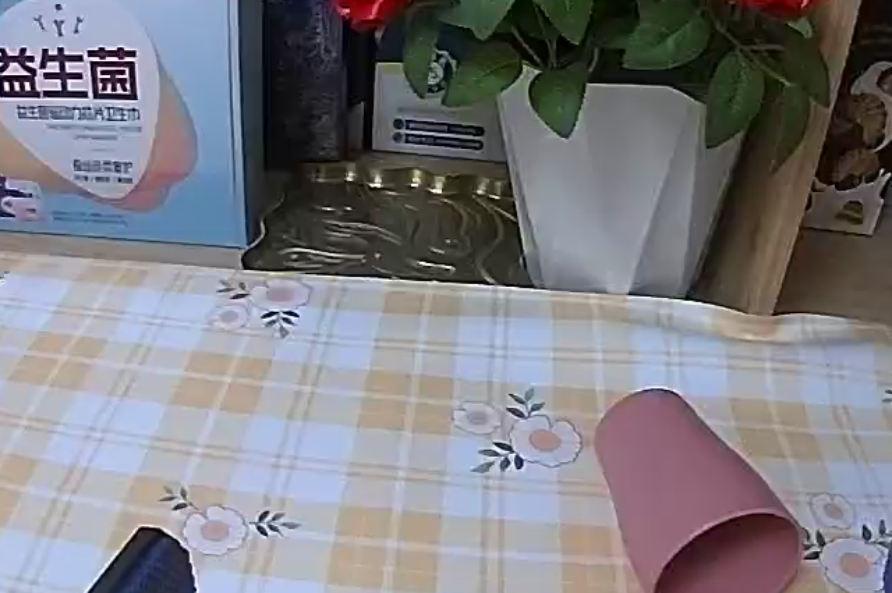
Q1. If I pad the canvas so the white pot near (618, 195) ends up centred, which side needs the extra padding, right or left?
A1. right

Q2. Moving the checked cloth near (11, 460) which way, left or right, would make it more off-centre in the picture?
A2. left

Q3. To make the centring error on the checked cloth near (11, 460) worse, should the camera be rotated left or right?
A3. right

Q4. From the point of view of a person staring straight into this camera, is the white pot near (618, 195) toward their right or left?
A4. left

